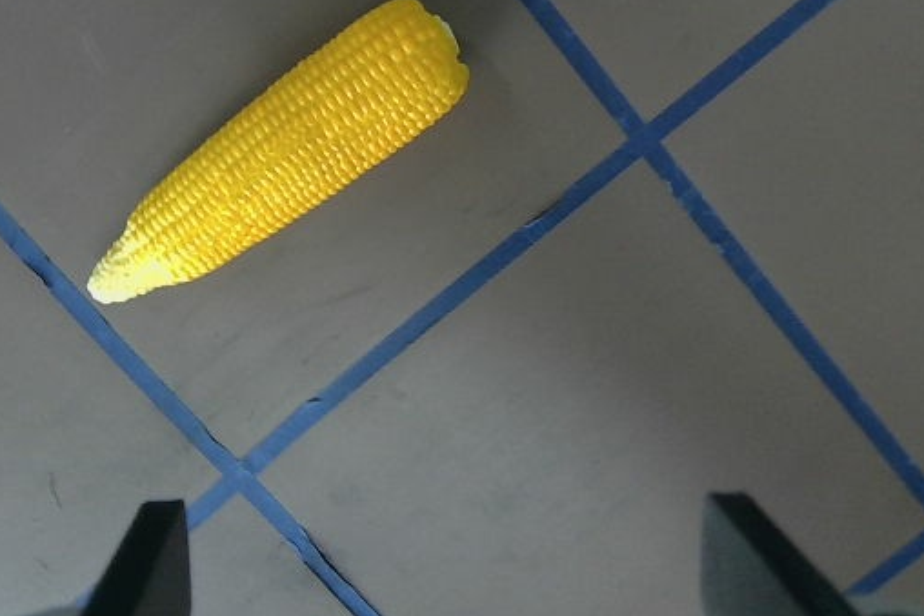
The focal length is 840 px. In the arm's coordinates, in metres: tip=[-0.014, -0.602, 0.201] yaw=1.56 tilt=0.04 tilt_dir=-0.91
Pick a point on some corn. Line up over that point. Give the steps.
Corn: at (386, 79)
Where the gripper would land: (415, 276)
Error right in the image ≈ -0.012 m
Error up in the image ≈ 0.088 m
Image right, in the arm's axes = (cos(yaw), sin(yaw)) = (cos(1.56), sin(1.56)) = (0.011, 1.000)
Image up, in the arm's axes = (-sin(yaw), cos(yaw)) = (-1.000, 0.011)
Move = error right × image right + error up × image up = -0.012 × (0.011, 1.000) + 0.088 × (-1.000, 0.011) = (-0.088, -0.011) m
Target = tip + move = (-0.014, -0.602) + (-0.088, -0.011) = (-0.102, -0.613) m
Distance to move = √((-0.088)² + (-0.011)²) = 0.089 m
Lined up before the move (within 0.02 m)? 0.089 ≥ 0.02, so no
